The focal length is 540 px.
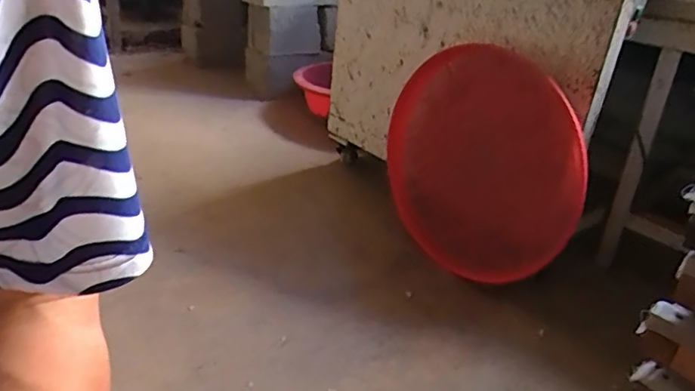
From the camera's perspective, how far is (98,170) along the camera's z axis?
0.216 meters

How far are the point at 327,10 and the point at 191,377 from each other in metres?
1.645

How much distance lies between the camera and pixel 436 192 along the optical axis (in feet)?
4.356

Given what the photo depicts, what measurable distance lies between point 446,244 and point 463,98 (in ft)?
1.252

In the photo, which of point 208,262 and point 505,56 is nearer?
point 505,56

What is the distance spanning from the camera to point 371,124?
146.0cm

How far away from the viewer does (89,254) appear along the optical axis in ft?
0.766

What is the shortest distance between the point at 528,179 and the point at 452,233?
0.879 feet

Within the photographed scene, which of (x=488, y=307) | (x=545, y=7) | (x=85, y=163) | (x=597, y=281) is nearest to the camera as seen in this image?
(x=85, y=163)

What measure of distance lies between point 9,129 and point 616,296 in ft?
4.560

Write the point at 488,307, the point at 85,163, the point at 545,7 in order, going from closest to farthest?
the point at 85,163 < the point at 545,7 < the point at 488,307

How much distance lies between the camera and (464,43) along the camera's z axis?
118.4cm

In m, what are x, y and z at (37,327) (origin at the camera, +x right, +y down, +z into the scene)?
(-0.152, 0.065, 0.263)

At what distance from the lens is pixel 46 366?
0.831ft

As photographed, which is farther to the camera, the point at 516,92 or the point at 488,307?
the point at 488,307

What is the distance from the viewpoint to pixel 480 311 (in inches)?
45.05

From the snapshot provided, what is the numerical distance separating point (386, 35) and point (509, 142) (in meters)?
0.454

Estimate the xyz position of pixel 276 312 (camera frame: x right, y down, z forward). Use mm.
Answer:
(-141, 231, 1054)

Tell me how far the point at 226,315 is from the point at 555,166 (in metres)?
0.710

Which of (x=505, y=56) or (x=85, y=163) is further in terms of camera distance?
(x=505, y=56)

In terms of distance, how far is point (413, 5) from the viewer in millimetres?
1276

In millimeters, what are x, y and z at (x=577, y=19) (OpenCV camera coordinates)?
(419, -321, 975)

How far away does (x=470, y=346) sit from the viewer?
1.019 m
